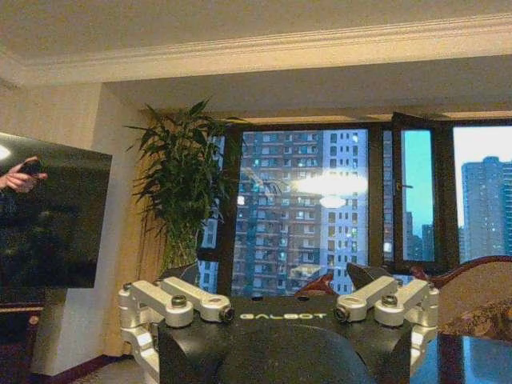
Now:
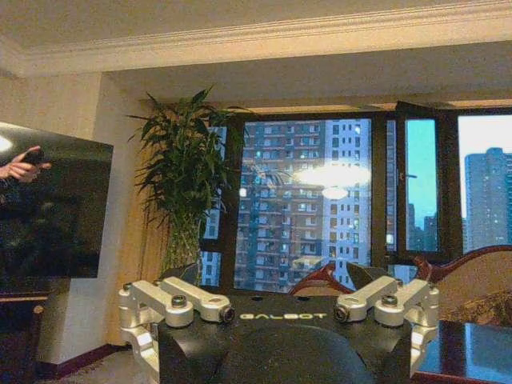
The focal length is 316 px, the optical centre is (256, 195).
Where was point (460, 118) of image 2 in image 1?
[455, 128]
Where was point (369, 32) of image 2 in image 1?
[365, 45]
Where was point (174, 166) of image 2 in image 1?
[172, 175]
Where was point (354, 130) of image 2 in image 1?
[351, 139]
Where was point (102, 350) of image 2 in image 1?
[97, 362]
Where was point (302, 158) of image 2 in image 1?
[300, 167]
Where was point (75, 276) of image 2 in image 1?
[71, 286]
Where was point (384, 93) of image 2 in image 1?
[381, 104]
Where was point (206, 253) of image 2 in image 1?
[203, 262]
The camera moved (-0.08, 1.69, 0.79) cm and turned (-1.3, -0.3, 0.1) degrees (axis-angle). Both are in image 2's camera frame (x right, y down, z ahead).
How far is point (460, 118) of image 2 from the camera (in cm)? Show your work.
In image 1: (455, 128)
Lens distortion: small
With the camera's turn undone = (455, 128) rotated by (1.3, 0.3, -0.1) degrees = (458, 120)
Parallax in x = 458 - 460 = -2 px, too small to triangulate
Estimated depth ≈ 271.3 cm
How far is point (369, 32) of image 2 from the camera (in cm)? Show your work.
In image 1: (365, 45)
Lens distortion: small
With the camera's turn undone = (365, 45) rotated by (1.3, 0.3, -0.1) degrees = (368, 36)
Parallax in y = 36 - 32 = 4 px, too small to triangulate
Estimated depth ≈ 193.7 cm
